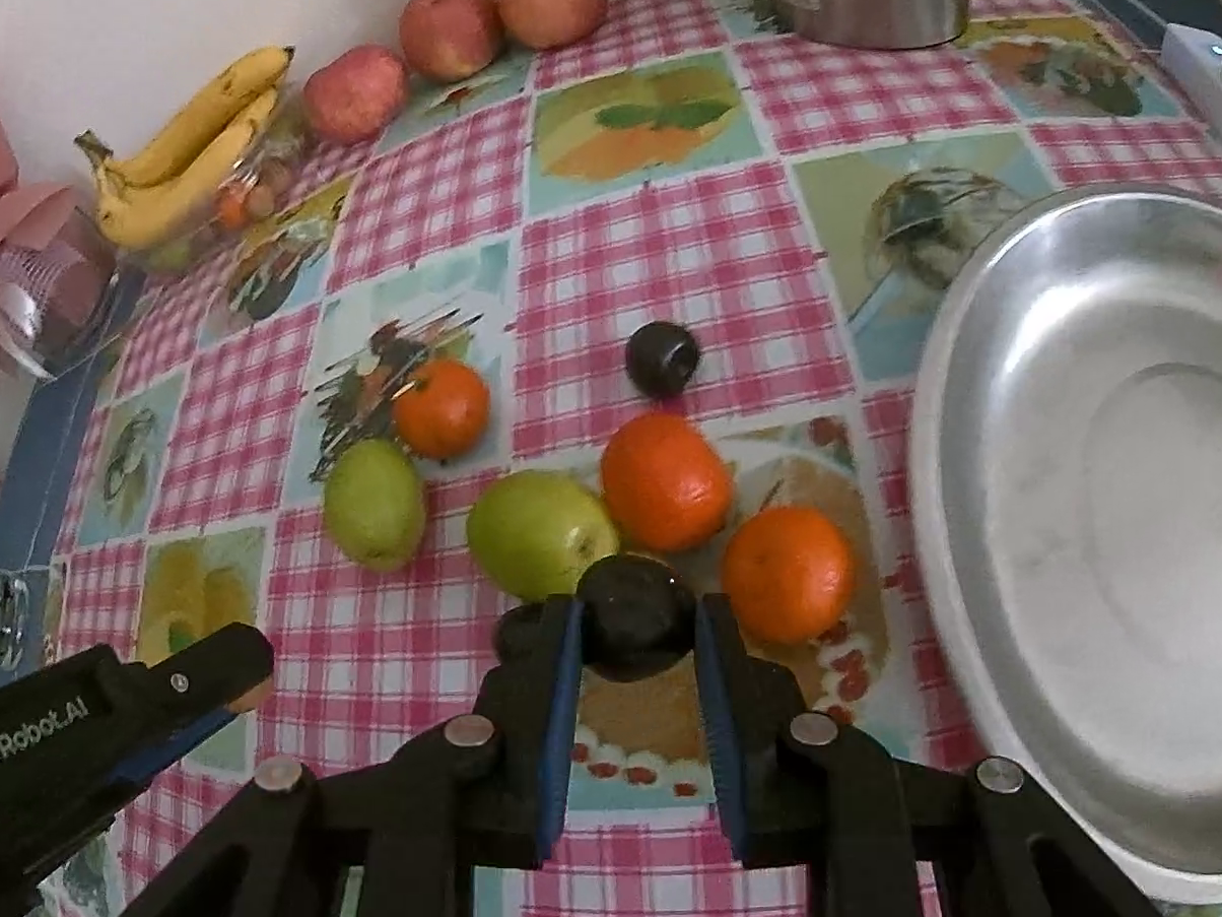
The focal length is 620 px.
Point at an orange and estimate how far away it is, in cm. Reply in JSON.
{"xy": [788, 564], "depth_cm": 15.0}
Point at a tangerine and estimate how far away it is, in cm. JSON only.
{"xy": [444, 403], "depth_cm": 21.2}
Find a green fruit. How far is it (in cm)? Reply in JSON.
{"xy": [534, 527], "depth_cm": 16.9}
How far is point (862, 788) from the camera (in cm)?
6.7
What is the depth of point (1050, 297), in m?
0.18
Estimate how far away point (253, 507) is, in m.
0.26
